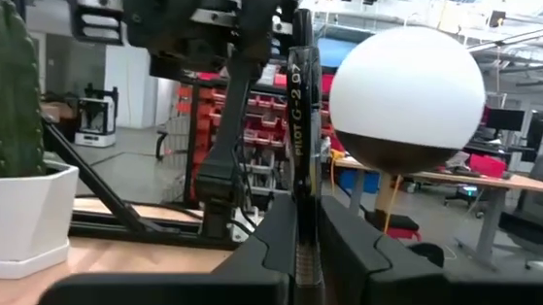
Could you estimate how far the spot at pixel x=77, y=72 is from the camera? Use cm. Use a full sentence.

From the lens, the spot at pixel x=77, y=72 is about 495 centimetres away.

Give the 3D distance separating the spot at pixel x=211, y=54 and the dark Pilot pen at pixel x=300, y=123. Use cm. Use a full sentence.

From the spot at pixel x=211, y=54 to the dark Pilot pen at pixel x=300, y=123 it is 21 centimetres.

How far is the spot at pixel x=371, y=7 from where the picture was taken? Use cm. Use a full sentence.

The spot at pixel x=371, y=7 has a depth from the camera of 432 centimetres.

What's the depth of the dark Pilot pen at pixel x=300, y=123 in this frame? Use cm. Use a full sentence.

Measured from the camera, the dark Pilot pen at pixel x=300, y=123 is 10 centimetres away.

